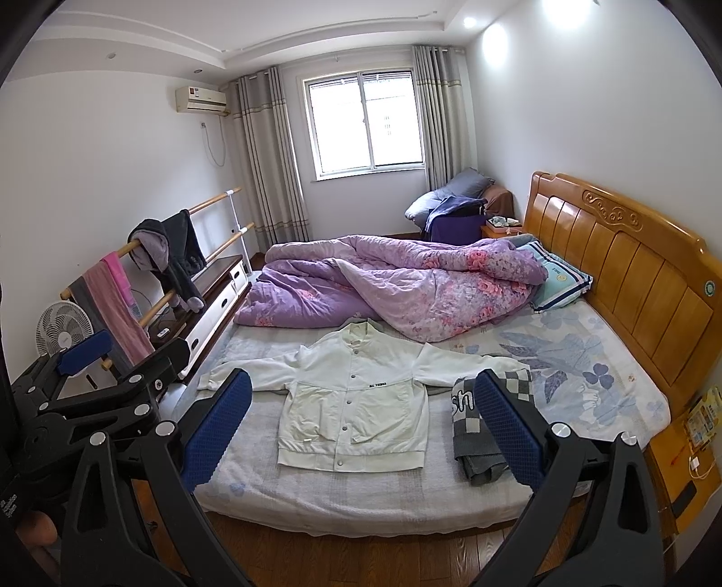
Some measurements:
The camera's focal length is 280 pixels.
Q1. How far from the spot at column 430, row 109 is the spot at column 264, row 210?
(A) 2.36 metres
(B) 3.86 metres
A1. A

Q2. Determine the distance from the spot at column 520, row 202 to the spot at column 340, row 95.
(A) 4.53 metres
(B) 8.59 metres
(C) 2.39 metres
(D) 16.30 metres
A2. C

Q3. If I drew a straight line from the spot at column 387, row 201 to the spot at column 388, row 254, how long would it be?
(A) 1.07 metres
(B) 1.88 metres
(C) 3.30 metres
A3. B

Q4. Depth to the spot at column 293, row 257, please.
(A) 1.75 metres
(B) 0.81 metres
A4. A

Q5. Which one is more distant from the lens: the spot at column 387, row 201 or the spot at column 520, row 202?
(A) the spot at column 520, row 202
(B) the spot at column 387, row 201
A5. B

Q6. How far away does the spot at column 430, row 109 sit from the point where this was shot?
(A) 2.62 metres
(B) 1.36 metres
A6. A

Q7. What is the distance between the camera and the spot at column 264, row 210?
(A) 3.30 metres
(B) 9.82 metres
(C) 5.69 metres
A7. A

